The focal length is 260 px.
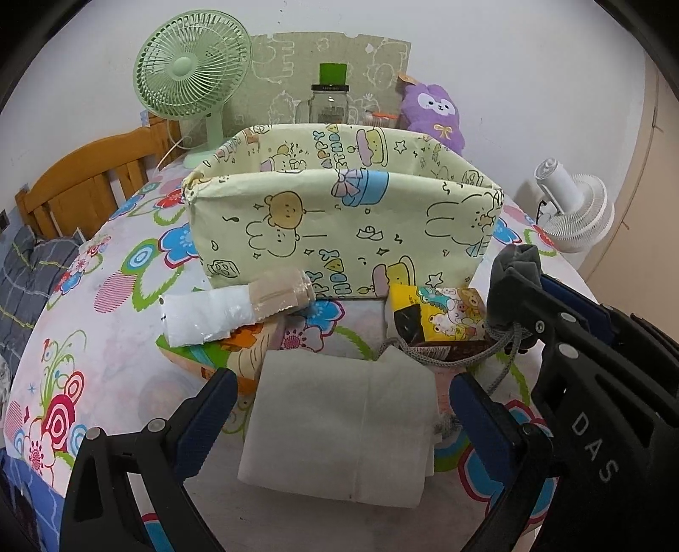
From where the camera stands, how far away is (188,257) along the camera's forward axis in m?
0.224

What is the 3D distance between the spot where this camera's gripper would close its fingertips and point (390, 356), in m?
0.026

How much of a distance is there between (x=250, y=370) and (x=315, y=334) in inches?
2.30

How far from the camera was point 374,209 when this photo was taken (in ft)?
0.452

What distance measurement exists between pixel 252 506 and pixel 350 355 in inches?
4.41

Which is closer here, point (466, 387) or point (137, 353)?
point (466, 387)

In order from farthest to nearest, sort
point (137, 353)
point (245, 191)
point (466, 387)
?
point (137, 353) > point (245, 191) > point (466, 387)

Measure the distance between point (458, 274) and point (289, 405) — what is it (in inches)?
5.76

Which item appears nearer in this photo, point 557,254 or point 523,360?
point 523,360

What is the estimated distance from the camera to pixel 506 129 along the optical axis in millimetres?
525

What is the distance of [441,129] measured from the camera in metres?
0.435

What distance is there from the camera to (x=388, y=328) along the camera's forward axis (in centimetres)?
16.4

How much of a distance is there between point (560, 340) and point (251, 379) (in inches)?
5.51

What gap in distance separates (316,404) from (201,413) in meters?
0.052

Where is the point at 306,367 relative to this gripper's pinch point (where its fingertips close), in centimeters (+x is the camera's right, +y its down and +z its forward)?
(-1.7, -0.1, -1.0)

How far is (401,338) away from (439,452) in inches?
2.88

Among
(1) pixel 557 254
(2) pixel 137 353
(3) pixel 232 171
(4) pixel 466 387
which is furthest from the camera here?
(1) pixel 557 254

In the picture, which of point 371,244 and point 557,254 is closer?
point 371,244

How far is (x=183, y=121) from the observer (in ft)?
1.515

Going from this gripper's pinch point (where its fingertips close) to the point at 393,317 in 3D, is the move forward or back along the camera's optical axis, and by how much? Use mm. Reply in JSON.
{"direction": "forward", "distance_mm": 30}

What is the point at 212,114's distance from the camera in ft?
1.243

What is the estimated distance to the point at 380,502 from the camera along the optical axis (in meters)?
0.089

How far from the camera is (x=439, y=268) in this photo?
0.175m

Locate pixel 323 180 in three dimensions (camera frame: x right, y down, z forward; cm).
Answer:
(-0.9, -5.8, 12.0)

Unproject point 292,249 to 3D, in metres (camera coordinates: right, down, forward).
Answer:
(-0.030, -0.029, 0.154)

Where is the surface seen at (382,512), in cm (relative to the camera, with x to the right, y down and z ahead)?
(2.1, 11.2, 10.0)

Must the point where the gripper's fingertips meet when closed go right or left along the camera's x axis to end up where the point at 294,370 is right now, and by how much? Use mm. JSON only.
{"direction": "left", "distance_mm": 22}
